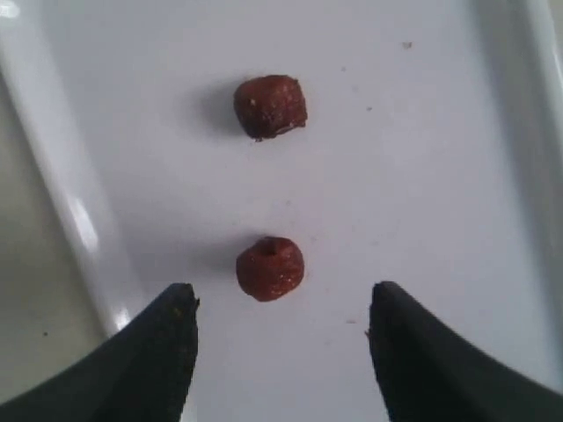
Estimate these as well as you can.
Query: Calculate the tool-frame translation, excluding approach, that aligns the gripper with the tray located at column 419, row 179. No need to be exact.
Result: 51 millimeters right, then 22 millimeters up
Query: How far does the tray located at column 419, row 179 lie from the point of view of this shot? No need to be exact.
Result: 161 millimeters
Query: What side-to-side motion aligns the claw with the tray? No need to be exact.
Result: 51 millimeters right
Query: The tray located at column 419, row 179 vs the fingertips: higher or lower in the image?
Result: higher
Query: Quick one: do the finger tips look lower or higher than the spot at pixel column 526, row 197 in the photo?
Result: lower
